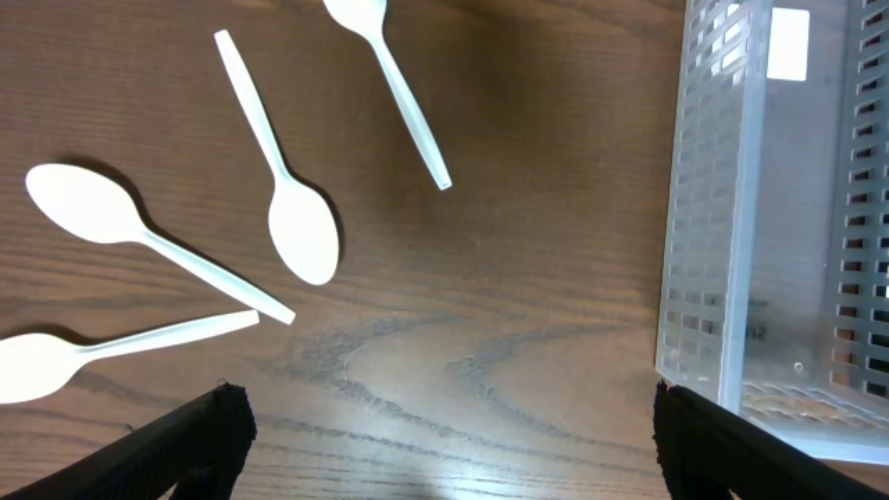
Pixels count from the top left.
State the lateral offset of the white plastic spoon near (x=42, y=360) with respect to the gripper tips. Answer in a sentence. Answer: It comes to 245 millimetres to the left.
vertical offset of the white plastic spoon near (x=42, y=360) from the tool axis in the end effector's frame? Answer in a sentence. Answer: Move 105 millimetres down.
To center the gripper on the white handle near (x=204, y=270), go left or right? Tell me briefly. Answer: left
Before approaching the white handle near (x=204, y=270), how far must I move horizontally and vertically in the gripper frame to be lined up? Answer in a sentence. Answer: The gripper should go 149 millimetres to the left and 59 millimetres down.
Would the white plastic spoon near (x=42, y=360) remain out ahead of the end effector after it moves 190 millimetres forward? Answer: No
